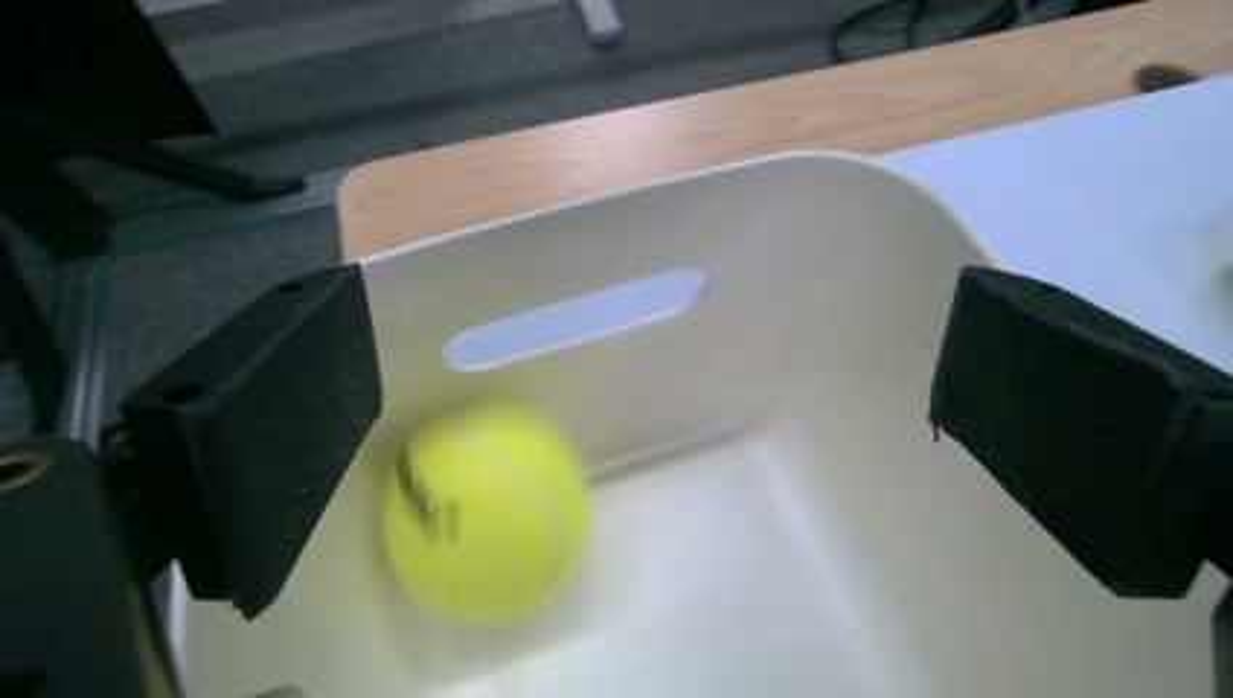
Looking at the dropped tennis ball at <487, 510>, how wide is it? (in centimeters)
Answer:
roughly 7.1 cm
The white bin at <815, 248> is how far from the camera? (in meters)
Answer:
roughly 0.186 m
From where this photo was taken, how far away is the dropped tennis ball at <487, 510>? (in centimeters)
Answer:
roughly 20.7 cm
